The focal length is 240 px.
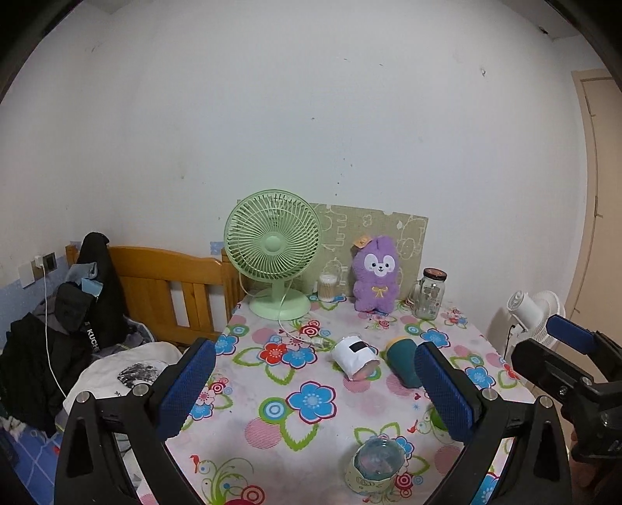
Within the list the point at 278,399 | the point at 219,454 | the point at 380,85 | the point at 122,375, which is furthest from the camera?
the point at 380,85

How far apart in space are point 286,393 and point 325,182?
0.554 m

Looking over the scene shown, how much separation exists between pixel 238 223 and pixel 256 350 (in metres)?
0.274

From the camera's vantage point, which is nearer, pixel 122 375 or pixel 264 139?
pixel 122 375

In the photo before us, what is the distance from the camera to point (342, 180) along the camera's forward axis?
0.656m

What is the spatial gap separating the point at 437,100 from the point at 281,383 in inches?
35.45

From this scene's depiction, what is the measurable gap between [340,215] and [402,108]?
40.5 cm

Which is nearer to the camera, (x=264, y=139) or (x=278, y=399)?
(x=278, y=399)

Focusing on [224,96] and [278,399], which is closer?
[278,399]

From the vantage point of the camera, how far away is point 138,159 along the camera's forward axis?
0.609 m

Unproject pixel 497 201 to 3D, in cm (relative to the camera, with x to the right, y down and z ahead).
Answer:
(67.1, -25.6, 65.2)

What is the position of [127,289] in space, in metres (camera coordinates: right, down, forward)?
(-0.727, 0.071, 0.729)

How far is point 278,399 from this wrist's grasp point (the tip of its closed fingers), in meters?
0.300

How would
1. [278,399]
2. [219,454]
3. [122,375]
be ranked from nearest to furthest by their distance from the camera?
1. [219,454]
2. [278,399]
3. [122,375]

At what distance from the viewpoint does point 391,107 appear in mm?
572

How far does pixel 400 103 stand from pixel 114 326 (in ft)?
4.017

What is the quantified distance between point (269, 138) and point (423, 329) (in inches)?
27.37

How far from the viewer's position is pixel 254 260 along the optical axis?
0.511 metres

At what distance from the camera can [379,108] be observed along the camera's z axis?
57.6 cm

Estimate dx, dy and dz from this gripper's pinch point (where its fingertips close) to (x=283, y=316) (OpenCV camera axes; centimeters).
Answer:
(-7.8, 8.3, 47.9)

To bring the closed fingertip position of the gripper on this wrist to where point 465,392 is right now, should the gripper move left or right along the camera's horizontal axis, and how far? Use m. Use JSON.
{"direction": "right", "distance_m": 0.056}

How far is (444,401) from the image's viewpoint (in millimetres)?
73

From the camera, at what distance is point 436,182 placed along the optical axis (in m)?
0.647

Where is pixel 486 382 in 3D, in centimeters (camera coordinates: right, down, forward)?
(37.8, 24.2, 37.8)

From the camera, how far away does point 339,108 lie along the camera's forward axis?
58.0 cm

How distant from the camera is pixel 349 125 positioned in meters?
0.598

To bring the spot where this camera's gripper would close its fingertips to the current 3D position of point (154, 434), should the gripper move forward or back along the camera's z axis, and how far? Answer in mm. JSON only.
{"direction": "back", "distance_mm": 85}
